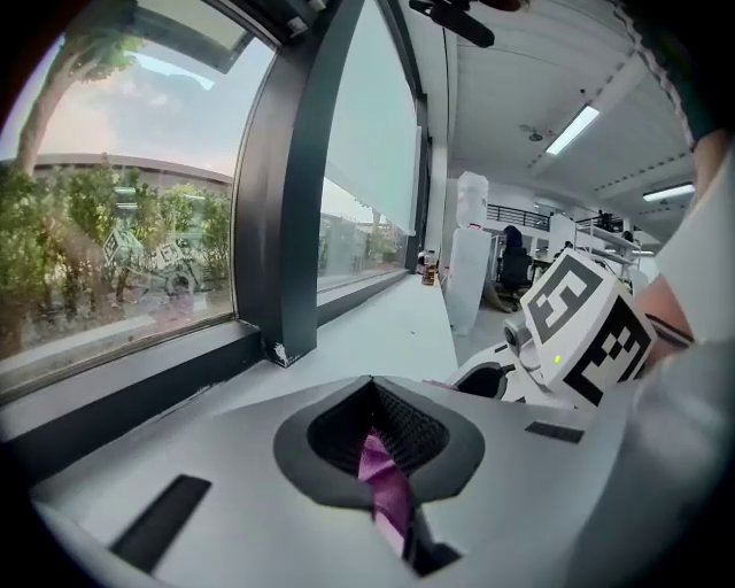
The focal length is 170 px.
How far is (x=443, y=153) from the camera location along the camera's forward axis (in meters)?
2.104

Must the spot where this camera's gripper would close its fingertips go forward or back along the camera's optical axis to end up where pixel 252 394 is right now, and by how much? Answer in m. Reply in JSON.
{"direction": "forward", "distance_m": 0.060}

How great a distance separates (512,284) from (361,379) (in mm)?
3378

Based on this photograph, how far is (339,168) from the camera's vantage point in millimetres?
461

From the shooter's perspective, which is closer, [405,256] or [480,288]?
[480,288]

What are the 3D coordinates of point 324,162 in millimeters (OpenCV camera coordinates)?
(-67, -194, 217)

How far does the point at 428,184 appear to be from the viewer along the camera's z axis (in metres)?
2.263

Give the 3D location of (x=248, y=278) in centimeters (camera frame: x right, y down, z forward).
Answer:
(-17.3, -2.2, 21.9)

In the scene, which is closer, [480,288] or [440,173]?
[480,288]

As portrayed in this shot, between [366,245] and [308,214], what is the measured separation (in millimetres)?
587

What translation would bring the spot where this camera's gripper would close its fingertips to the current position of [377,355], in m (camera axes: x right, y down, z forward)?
(0.006, 0.056, 0.186)

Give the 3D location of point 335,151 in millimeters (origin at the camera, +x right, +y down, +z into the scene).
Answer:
(-100, -425, 427)

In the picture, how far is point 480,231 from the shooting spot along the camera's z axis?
3.847ft

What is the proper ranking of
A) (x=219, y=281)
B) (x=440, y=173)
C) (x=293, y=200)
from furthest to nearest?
(x=440, y=173) → (x=219, y=281) → (x=293, y=200)

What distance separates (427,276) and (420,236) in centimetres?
76.0

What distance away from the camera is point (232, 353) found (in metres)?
0.186

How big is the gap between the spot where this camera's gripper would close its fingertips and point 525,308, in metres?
0.127

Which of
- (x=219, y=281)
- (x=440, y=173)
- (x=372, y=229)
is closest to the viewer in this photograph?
(x=219, y=281)

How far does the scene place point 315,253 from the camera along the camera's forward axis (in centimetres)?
24.8

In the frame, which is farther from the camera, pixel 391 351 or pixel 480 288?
pixel 480 288

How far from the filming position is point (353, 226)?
63.4cm

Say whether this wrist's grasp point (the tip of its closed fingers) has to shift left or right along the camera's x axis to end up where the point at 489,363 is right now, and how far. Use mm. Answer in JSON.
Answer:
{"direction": "right", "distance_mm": 107}

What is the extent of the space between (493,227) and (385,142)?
19.490ft

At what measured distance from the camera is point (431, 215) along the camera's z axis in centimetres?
231.6

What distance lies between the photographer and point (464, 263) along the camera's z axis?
49.79 inches

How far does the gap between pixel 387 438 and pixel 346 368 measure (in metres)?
0.177

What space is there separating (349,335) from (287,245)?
0.224m
